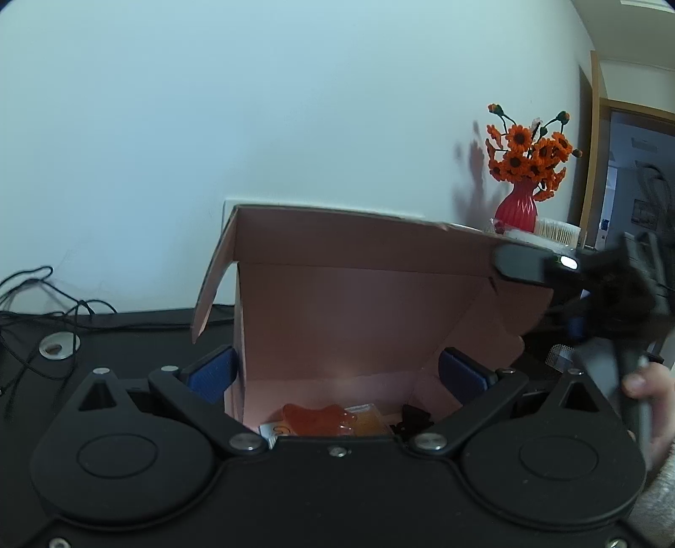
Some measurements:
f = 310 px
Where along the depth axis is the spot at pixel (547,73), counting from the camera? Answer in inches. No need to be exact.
33 inches
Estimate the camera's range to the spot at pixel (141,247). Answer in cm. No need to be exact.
38 centimeters
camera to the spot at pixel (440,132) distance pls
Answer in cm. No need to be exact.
62 centimeters
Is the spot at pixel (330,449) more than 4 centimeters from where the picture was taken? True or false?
true
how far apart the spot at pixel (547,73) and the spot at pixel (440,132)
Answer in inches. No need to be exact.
31 inches
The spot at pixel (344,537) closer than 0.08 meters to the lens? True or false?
true
